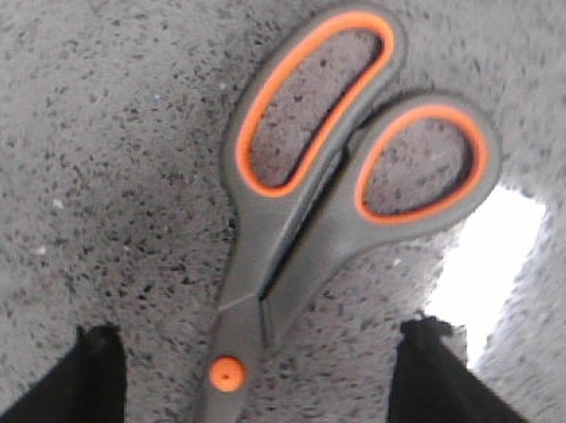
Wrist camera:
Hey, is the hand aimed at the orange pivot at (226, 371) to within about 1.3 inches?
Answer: no
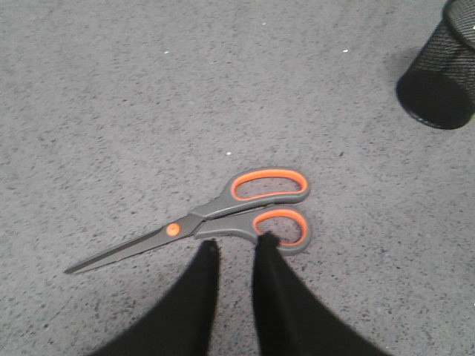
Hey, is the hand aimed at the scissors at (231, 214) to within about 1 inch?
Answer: no
